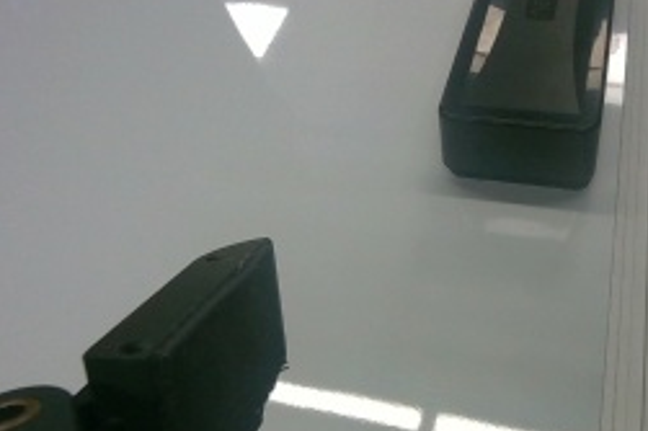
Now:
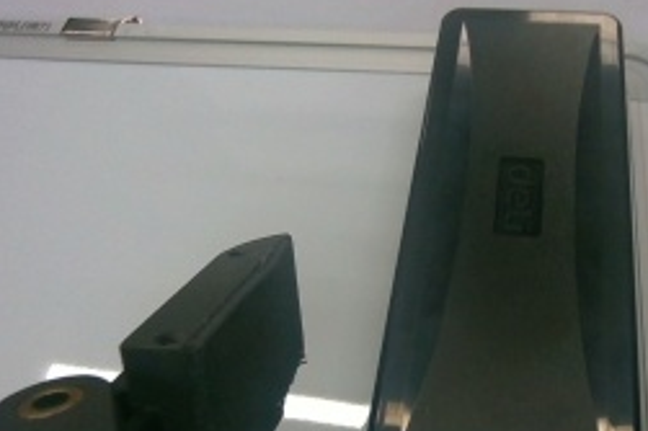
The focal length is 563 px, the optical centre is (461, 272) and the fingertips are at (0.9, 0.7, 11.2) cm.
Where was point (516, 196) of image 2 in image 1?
[541, 2]
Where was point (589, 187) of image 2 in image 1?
[588, 10]
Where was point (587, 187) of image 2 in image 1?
[585, 6]
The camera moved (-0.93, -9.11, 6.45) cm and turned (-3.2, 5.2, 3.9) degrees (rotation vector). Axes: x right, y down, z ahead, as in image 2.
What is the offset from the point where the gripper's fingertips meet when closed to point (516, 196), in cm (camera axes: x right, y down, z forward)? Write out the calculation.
Match in image 1: (541, 2)
Lens distortion: small
Without the rotation = (541, 2) rotated by (3.2, -5.2, -3.9) degrees = (471, -39)
Shift in y = -39 − 196 = -235 px
Pixels from centre = -39 − 272 = -311 px
Depth = (focal length × move down − pixels from centre × move ahead) / shift = (563 × (-9.11) − (-311) × 6.45) / (-235) = (-5128.93 − (-2005.95)) / (-235) = -3122.98 / (-235) = 13.3 cm
Right of the camera = (x − centre x) × depth / focal length = (516 − 461) × 13.3 / 563 = 1.3 cm
Down from the camera = (y − centre y) × depth / focal length = (196 − 272) × 13.3 / 563 = -1.8 cm
From the fingertips = (right, down, depth) − fingertips = (1.3, -1.8, 13.3) − (0.9, 0.7, 11.2) = (0.4, -2.5, 2.1) cm
Between the fingers? no
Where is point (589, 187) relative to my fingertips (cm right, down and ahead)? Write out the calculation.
Match in image 1: (588, 10)
Lens distortion: small
Without the rotation = (588, 10) rotated by (3.2, -5.2, -3.9) degrees = (519, -32)
Shift in y = -32 − 187 = -219 px
Pixels from centre = -32 − 272 = -304 px
Depth = (focal length × move down − pixels from centre × move ahead) / shift = (563 × (-9.11) − (-304) × 6.45) / (-219) = (-5128.93 − (-1960.8)) / (-219) = -3168.13 / (-219) = 14.5 cm
Right of the camera = (x − centre x) × depth / focal length = (589 − 461) × 14.5 / 563 = 3.3 cm
Down from the camera = (y − centre y) × depth / focal length = (187 − 272) × 14.5 / 563 = -2.2 cm
From the fingertips = (right, down, depth) − fingertips = (3.3, -2.2, 14.5) − (0.9, 0.7, 11.2) = (2.4, -2.9, 3.3) cm
Between the fingers? no
